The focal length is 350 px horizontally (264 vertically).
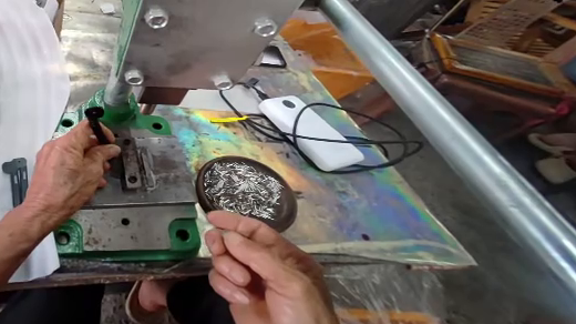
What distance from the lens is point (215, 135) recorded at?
52.3 cm

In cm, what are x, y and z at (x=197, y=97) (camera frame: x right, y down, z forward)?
(-11.9, -12.1, 54.8)

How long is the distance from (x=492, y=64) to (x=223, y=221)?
145.2 centimetres

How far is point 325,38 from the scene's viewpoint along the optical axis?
1531 millimetres

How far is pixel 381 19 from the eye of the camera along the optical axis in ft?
5.458

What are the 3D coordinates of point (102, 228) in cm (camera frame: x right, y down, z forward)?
(-16.5, 9.3, 33.6)

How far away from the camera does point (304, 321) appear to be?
10.66 inches

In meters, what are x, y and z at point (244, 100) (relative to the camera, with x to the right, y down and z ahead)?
(-0.054, -0.123, 0.595)

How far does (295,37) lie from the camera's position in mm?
1529

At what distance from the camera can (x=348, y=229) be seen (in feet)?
1.791

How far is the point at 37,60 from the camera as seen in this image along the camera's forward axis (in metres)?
0.394

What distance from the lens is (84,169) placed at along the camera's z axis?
0.264m

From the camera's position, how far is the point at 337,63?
165.2cm

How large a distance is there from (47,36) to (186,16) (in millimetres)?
378
